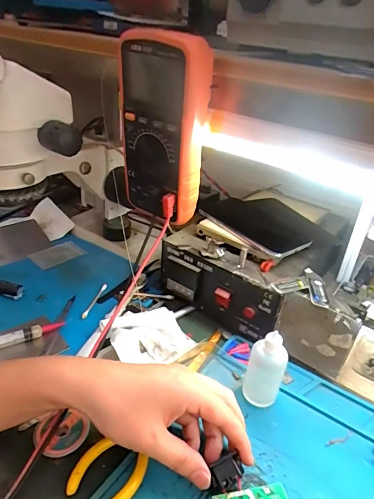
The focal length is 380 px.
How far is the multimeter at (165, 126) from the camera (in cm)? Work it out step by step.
Edge pixels: (173, 31), (173, 225)
Physical size ~ 19.4 cm
Size in the image = 225 - 31 = 194 px
Distance from the camera = focal length * physical size / size in the image = 380 * 19.4 / 194 = 38.0 cm
